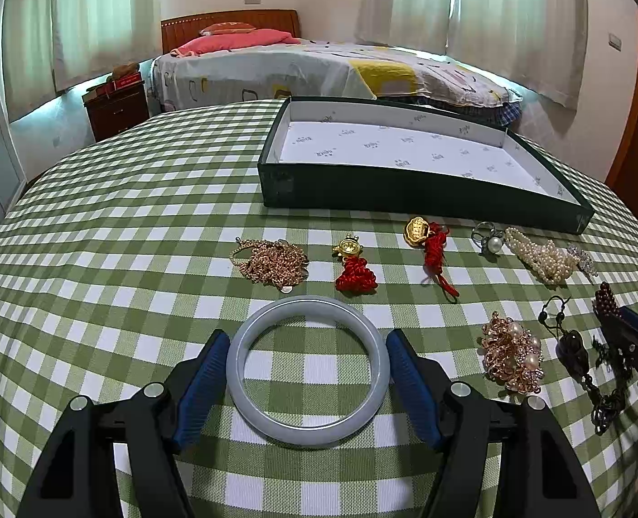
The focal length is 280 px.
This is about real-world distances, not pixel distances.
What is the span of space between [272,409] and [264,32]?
2420 millimetres

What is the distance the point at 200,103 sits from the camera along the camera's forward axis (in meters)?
1.04

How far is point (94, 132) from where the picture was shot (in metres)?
1.31

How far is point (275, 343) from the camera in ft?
0.40

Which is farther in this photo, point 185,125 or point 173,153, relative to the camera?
point 185,125

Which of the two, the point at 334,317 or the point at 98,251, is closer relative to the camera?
the point at 334,317

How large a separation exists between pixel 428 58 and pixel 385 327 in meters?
2.01

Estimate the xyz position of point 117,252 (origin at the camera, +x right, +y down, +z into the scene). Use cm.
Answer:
(-14.1, -0.5, 15.9)

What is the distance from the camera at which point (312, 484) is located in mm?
79

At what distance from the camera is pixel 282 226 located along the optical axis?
0.595 feet

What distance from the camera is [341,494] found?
76 mm

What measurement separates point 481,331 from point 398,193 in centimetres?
10.5

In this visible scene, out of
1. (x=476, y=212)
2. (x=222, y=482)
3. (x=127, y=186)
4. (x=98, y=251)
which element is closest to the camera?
(x=222, y=482)

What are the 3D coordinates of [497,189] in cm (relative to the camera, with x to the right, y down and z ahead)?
(13.4, -5.2, 17.5)

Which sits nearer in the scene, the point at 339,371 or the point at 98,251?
the point at 339,371

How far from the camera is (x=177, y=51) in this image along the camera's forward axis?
1419 mm

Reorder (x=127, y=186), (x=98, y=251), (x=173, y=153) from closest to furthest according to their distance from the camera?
(x=98, y=251) < (x=127, y=186) < (x=173, y=153)

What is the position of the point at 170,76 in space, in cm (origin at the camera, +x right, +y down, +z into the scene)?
(-87.9, -110.5, 123.6)

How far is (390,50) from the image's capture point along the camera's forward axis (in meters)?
1.34

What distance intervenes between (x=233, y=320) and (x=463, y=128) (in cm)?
38.7

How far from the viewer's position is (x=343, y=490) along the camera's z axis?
77 millimetres

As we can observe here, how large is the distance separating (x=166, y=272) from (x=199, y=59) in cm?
131.4

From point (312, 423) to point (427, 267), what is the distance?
0.347ft
